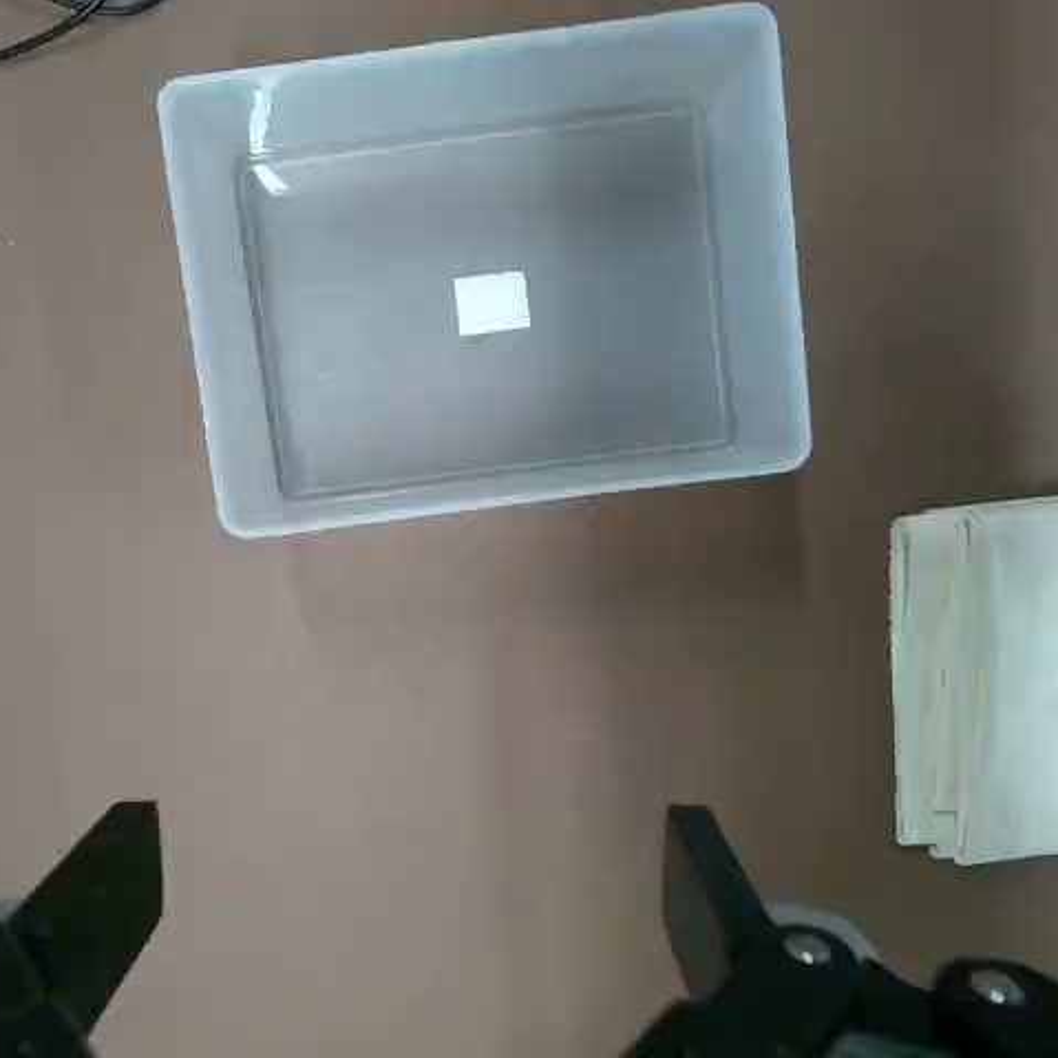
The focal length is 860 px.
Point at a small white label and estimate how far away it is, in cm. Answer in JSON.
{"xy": [491, 301], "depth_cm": 55.3}
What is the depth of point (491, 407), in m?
0.561
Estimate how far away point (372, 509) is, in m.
0.497
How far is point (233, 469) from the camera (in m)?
0.483
